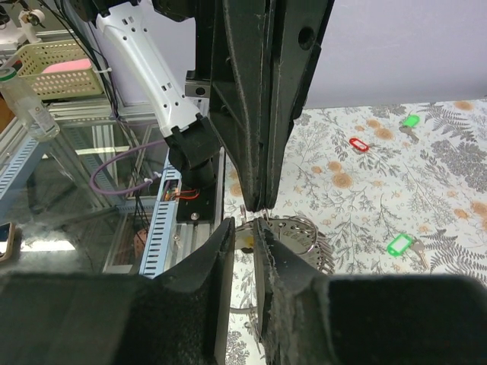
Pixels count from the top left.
Operator: How far does the green-tagged key at (403,241) sit to either side of the jaws? Use mm.
Robot: Looks like 260 millimetres to the right.
